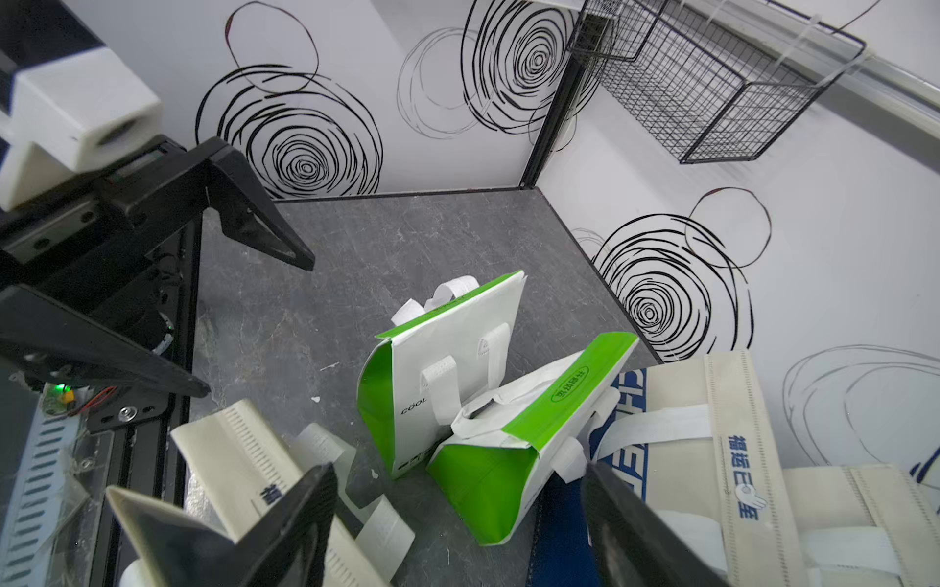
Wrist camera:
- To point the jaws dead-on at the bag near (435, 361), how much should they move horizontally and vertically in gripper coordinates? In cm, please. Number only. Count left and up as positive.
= (2.0, -6.1)
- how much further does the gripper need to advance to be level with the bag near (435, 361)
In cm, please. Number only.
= 13.0
